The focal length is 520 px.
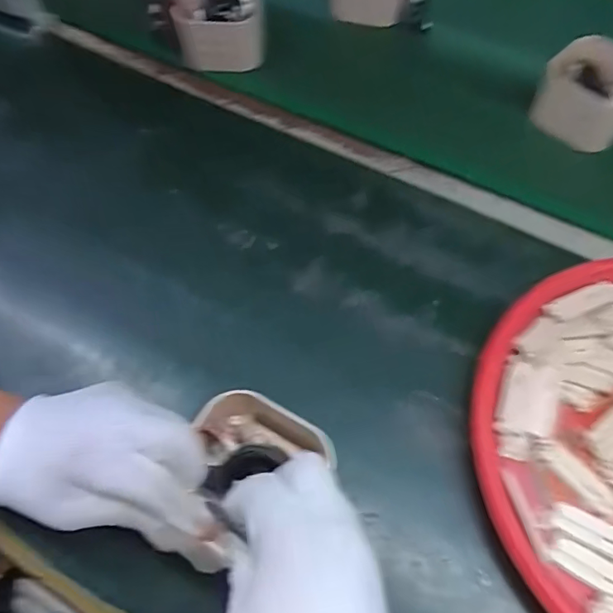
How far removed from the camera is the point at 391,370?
397 mm

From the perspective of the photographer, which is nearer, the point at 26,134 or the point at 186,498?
the point at 186,498

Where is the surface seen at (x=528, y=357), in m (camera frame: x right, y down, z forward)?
(0.165, 0.038, 0.382)

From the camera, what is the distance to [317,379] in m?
0.405

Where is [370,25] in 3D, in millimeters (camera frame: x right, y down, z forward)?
(75, -330, 594)

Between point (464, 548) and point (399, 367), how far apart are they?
0.129m

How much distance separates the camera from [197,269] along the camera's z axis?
1.473ft

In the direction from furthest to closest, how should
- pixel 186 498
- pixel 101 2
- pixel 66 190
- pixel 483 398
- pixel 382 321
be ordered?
1. pixel 101 2
2. pixel 66 190
3. pixel 382 321
4. pixel 483 398
5. pixel 186 498

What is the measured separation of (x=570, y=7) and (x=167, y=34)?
48.3 cm

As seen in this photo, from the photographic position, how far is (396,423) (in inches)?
15.02

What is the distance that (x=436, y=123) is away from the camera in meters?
0.636

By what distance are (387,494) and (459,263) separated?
200 mm

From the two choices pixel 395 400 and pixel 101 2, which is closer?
pixel 395 400

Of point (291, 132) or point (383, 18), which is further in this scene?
point (383, 18)

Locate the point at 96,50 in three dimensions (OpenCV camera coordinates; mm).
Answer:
(-238, -291, 584)

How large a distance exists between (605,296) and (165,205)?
382 millimetres

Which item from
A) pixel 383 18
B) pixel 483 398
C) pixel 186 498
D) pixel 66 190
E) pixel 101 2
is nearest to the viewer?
pixel 186 498

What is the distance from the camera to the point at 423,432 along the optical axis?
0.376m

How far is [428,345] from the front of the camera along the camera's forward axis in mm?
403

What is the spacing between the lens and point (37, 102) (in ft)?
1.833

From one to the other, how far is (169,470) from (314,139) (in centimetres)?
34.5

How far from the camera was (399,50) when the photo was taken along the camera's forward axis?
59.8 cm

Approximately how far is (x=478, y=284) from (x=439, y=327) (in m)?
0.058
